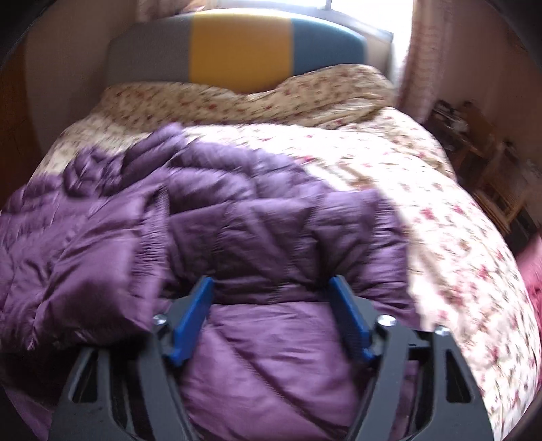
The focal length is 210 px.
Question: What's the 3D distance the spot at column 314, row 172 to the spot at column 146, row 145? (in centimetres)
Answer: 19.3

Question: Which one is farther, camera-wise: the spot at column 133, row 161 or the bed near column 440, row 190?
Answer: bed near column 440, row 190

